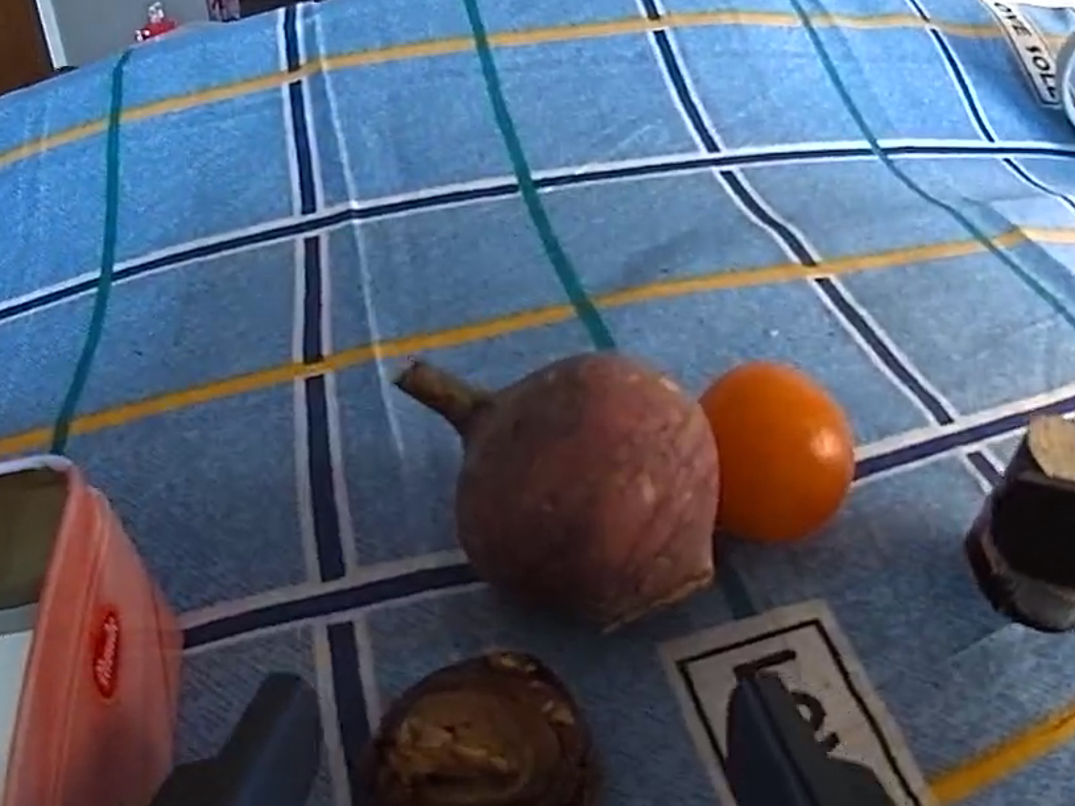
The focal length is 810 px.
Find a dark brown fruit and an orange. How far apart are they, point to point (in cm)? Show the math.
Dark brown fruit: at (483, 764), depth ≈ 11.4 cm
Orange: at (776, 450), depth ≈ 15.1 cm
Gap across the image ≈ 7.3 cm
Depth gap = 15.1 - 11.4 = 3.7 cm
Distance = sqrt(gap across the image^2 + depth gap^2) = sqrt(7.3^2 + 3.7^2) = 8.2 cm
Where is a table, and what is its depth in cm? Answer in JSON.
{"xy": [678, 174], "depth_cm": 28.1}
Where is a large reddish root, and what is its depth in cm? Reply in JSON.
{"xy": [584, 490], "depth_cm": 12.7}
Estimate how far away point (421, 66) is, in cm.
28.9
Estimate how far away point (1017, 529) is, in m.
0.121
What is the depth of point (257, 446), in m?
0.194
